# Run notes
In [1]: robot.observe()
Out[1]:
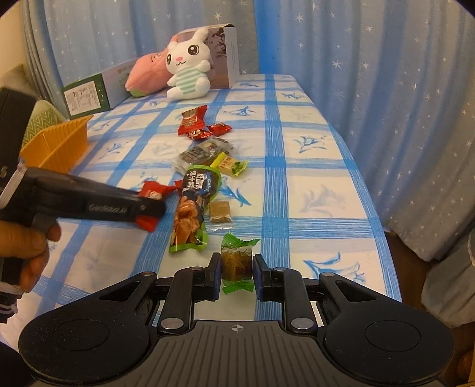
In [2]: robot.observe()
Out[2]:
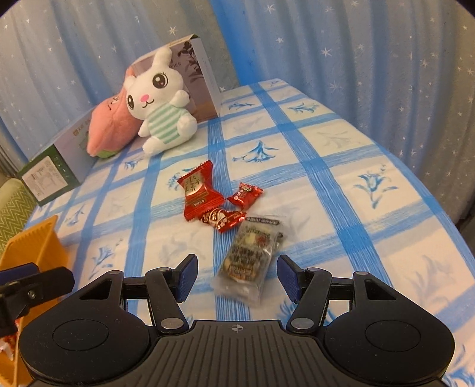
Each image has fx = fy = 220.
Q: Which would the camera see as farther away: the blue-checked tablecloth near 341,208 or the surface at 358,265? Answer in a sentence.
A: It's the blue-checked tablecloth near 341,208.
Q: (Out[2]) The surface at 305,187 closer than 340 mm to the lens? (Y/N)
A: Y.
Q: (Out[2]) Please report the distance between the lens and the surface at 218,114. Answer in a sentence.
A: It's roughly 449 mm from the lens.
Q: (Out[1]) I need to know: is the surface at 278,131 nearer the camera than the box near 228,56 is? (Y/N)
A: Y.
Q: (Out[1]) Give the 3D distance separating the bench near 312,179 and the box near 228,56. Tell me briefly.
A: Estimated: 451 mm.
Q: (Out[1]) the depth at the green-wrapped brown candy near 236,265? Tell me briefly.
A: Somewhere near 133 mm.
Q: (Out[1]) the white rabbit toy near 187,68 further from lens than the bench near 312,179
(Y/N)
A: Y.
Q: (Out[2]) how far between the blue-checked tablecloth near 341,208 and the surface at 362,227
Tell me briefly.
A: ~31 mm
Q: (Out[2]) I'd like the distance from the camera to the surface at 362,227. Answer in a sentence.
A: It's 191 mm away.
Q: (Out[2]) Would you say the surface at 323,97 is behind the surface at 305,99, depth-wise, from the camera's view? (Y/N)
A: Y.
